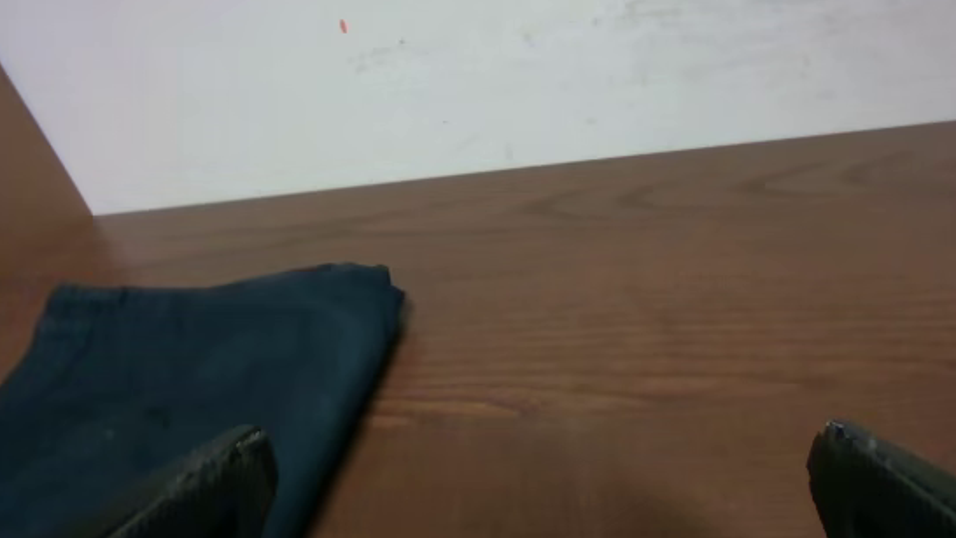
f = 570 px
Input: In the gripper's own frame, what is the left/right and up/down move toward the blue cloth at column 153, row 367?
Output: 9.4 inches to the left; 5.6 inches down
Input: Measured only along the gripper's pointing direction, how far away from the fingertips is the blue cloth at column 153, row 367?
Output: 8.1 inches
